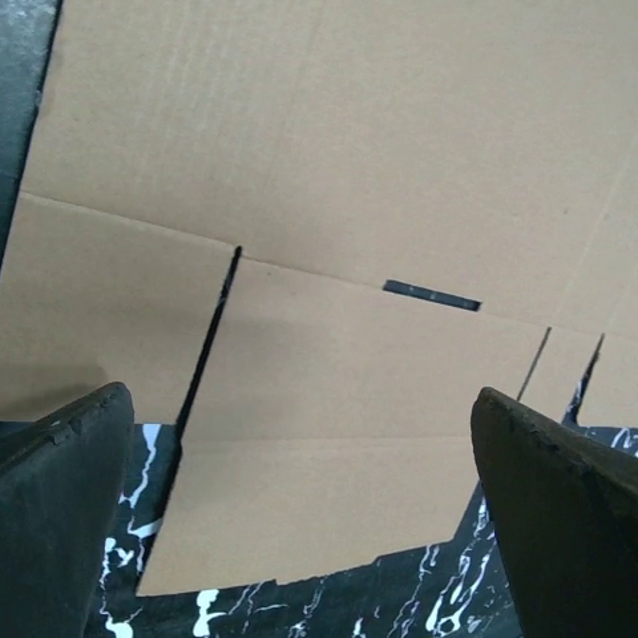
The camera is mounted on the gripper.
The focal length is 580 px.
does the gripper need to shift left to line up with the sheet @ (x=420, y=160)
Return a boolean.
false

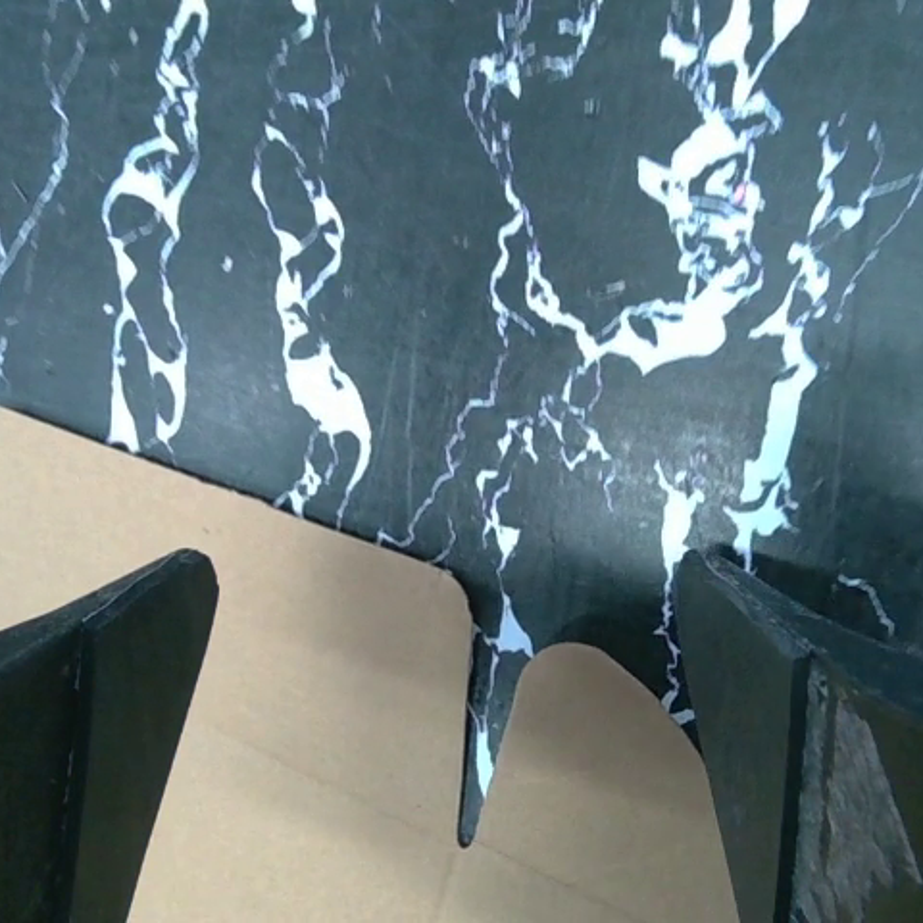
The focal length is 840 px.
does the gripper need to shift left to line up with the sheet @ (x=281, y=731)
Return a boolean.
true

